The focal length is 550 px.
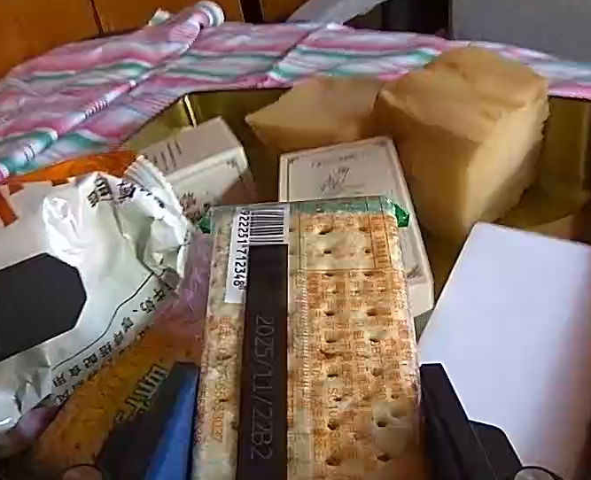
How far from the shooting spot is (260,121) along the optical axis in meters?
0.277

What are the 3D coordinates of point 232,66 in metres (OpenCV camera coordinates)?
(-0.064, -0.174, 0.529)

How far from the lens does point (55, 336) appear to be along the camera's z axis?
4.47 inches

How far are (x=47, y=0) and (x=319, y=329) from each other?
3.119 feet

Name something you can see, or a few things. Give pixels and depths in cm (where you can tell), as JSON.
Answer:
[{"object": "clear-wrapped cracker pack", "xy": [317, 371]}, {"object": "plain white block", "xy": [521, 344], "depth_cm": 15.3}]

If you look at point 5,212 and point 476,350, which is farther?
point 476,350

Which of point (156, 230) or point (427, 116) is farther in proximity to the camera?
point (427, 116)

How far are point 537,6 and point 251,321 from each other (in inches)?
37.25

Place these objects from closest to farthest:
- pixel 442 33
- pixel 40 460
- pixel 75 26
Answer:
pixel 40 460, pixel 75 26, pixel 442 33

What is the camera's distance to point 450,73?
0.232m

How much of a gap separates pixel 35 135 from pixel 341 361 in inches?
18.29

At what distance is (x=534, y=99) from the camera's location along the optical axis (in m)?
0.218

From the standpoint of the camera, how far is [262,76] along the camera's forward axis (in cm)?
48.4

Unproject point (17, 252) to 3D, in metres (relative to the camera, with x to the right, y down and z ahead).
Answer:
(-0.066, 0.003, 0.118)

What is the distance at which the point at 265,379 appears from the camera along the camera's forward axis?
4.38 inches

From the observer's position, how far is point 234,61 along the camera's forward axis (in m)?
0.544

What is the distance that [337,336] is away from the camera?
0.117 meters

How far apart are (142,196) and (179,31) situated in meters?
0.563
